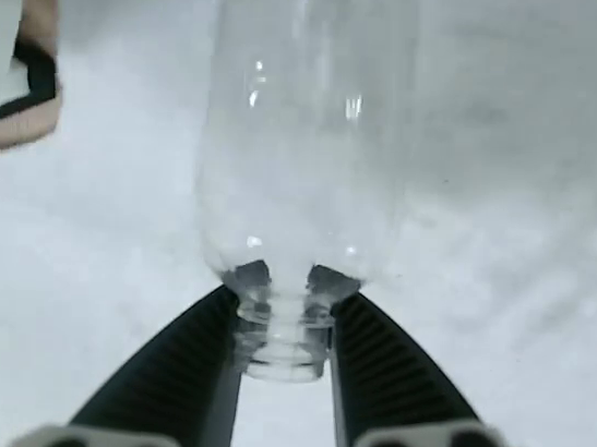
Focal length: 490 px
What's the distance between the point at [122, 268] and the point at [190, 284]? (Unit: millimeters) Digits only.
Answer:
29
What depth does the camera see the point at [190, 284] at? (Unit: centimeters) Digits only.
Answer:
19.0
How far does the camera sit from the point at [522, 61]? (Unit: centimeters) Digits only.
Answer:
13.8
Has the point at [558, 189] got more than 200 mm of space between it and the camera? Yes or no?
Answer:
No.
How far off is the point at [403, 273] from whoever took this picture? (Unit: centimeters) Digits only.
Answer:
16.6
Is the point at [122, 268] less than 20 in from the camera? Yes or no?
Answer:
Yes.
